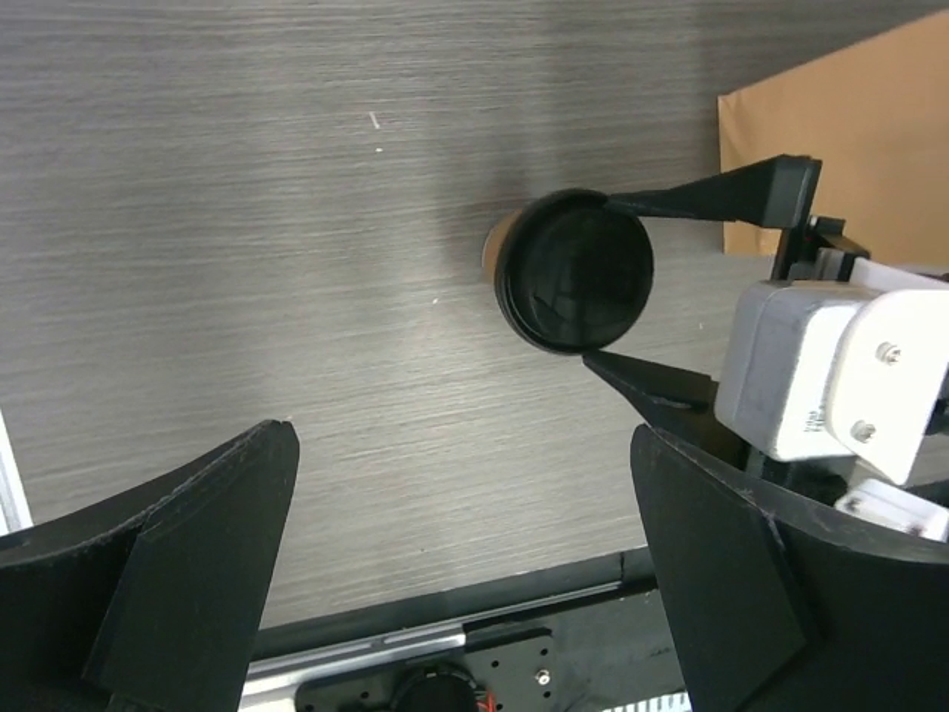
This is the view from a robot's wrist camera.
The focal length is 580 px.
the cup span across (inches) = 3.4
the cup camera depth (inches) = 11.8
